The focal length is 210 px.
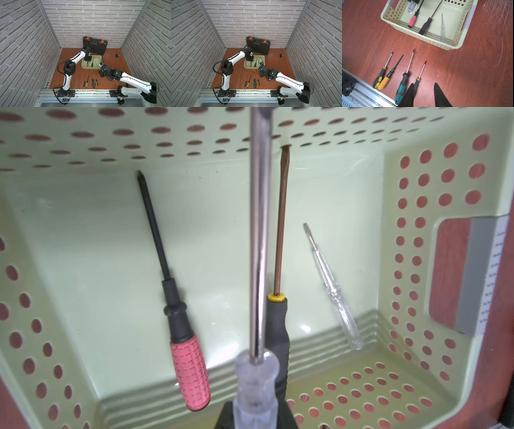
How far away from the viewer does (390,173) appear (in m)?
0.190

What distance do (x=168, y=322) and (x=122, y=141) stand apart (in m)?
0.112

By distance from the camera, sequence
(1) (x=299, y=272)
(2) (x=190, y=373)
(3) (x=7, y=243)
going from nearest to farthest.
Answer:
(3) (x=7, y=243) → (2) (x=190, y=373) → (1) (x=299, y=272)

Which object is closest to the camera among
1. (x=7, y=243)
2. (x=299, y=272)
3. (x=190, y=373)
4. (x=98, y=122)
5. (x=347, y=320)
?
(x=98, y=122)

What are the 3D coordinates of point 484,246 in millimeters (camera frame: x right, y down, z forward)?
(144, -13, 137)

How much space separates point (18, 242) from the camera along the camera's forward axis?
124 millimetres

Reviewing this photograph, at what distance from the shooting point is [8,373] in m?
0.101

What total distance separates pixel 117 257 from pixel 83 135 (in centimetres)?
7.3

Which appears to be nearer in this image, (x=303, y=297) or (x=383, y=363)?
(x=303, y=297)

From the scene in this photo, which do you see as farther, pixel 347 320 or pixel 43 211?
pixel 347 320

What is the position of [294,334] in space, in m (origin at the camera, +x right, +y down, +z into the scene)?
(0.036, 0.060, 0.202)

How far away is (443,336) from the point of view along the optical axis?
16.9 cm

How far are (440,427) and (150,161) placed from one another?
19.73 inches

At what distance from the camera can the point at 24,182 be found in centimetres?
12.3

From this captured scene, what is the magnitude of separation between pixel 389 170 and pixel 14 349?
0.277 meters

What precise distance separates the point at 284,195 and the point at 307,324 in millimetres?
113

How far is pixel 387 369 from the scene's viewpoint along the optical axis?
0.693 ft

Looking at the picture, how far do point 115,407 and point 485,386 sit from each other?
527mm

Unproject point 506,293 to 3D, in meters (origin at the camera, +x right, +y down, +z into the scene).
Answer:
(0.354, 0.034, 0.301)

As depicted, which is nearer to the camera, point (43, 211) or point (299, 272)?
point (43, 211)

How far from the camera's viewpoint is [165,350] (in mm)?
168

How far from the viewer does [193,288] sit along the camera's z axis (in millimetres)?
166

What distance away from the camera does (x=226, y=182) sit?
0.158m
